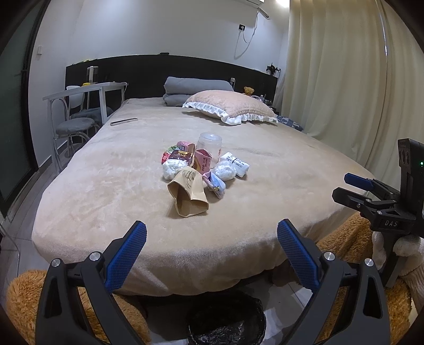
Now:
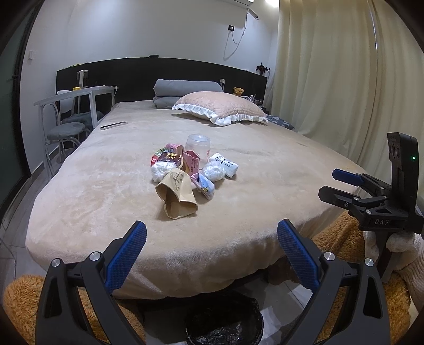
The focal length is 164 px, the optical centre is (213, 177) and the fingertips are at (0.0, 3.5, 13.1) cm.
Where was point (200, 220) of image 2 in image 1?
[210, 219]
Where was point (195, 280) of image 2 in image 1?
[203, 279]
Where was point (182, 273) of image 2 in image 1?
[190, 271]
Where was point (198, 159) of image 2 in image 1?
[210, 158]
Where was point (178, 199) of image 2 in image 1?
[190, 197]
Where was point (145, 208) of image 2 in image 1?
[155, 205]
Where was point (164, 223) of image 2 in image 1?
[175, 221]
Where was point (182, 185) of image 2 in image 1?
[194, 183]
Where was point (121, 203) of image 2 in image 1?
[131, 199]
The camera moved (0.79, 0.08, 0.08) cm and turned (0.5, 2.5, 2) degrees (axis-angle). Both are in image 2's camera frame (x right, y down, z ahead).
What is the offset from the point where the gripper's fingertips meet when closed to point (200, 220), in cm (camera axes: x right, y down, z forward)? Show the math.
In image 1: (210, 219)
Lens distortion: small
With the camera's turn undone = (210, 219) rotated by (-0.5, -2.5, -2) degrees = (204, 221)
Shift in x = 204 − 200 = 4 px, too small to triangulate
Depth ≈ 27.4 cm
Right of the camera ≈ -2.2 cm
Down from the camera ≈ 7.4 cm
From the fingertips = (right, down, depth) − fingertips = (-2.2, 7.4, 27.4) − (0.0, 3.5, 13.1) = (-2.2, 3.9, 14.3) cm
Between the fingers? no
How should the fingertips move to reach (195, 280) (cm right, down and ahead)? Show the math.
In image 1: (203, 279)
Lens distortion: too large to triangulate
Depth ≈ 24.3 cm
Right of the camera ≈ -3.0 cm
Down from the camera ≈ 17.8 cm
From the fingertips = (right, down, depth) − fingertips = (-3.0, 17.8, 24.3) − (0.0, 3.5, 13.1) = (-3.0, 14.3, 11.2) cm
Between the fingers? no
